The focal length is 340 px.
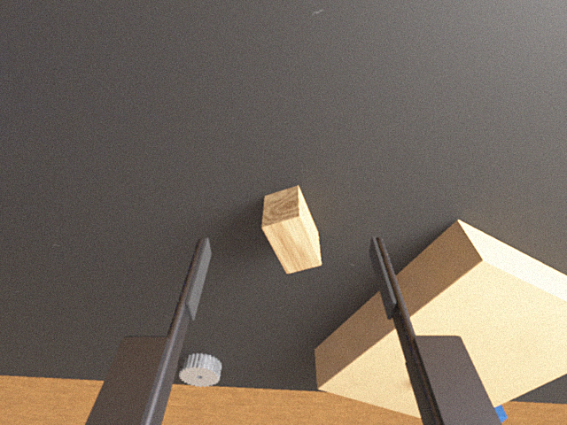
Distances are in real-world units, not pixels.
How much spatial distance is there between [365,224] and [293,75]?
0.15 metres

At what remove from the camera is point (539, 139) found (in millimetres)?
263

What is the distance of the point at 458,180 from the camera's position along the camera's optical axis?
0.938 feet

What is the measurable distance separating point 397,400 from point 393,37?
406 millimetres

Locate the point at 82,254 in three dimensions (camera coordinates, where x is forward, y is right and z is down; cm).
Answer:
(34.5, -20.5, 4.3)

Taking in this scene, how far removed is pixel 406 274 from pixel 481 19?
0.743 ft

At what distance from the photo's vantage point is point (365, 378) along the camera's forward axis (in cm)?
38.6

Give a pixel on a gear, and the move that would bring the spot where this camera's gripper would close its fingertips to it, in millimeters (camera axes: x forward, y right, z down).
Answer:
[200,370], offset (306, -112, 195)

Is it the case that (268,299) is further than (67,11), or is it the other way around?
(268,299)

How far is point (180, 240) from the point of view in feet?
1.09

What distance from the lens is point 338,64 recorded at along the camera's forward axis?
0.23m

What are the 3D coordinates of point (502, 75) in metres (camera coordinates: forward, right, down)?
(0.234, 0.152, -0.095)

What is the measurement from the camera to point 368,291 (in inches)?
14.73

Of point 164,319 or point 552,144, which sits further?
point 164,319

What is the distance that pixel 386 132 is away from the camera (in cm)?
26.1

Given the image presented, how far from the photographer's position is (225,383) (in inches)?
19.88

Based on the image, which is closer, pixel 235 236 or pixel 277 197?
pixel 277 197

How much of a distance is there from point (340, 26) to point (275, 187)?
131mm

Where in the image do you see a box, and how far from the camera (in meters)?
(466, 302), 0.302 meters

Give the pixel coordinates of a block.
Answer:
(291, 230)
